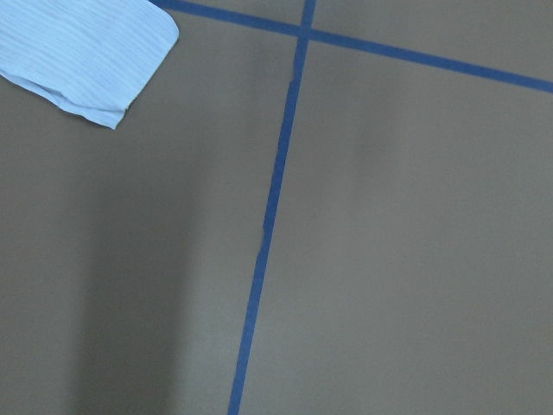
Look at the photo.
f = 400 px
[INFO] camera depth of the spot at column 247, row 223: 14.2 inches
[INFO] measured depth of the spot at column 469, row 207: 14.7 inches
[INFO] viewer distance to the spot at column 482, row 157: 14.7 inches
